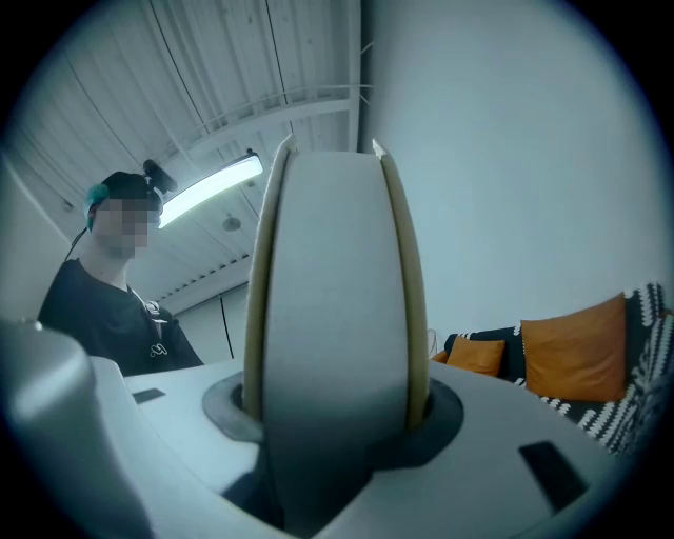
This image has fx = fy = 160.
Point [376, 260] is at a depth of 7.1 cm.
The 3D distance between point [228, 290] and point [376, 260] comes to 323.8 cm.
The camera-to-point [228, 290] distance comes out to 258.5 cm.
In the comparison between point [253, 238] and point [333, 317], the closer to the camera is point [333, 317].
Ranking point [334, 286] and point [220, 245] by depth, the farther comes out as point [220, 245].
